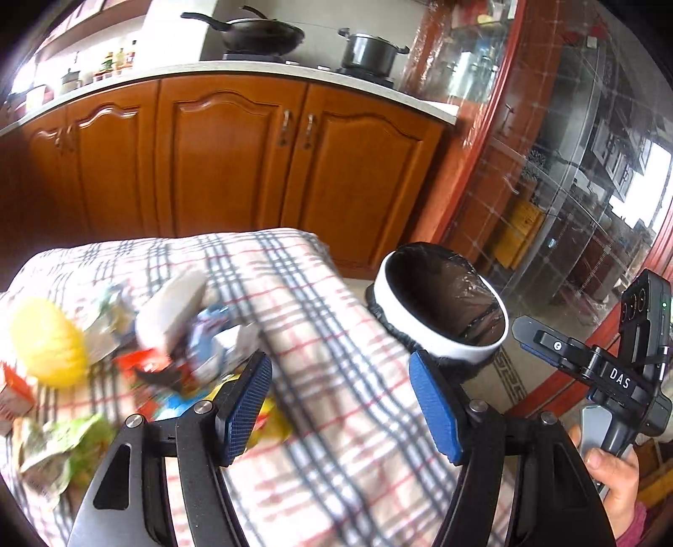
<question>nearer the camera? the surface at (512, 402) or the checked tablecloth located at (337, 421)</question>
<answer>Should be the checked tablecloth located at (337, 421).</answer>
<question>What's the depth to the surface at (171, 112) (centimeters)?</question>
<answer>55.8 centimeters.</answer>
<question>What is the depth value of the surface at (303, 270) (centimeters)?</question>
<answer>It's roughly 33.7 centimeters from the lens.</answer>
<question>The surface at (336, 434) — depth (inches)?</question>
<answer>7.1 inches or so.</answer>
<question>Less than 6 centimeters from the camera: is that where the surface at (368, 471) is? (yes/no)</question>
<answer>No</answer>
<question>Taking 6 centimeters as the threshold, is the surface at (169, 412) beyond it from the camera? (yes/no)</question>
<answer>Yes</answer>
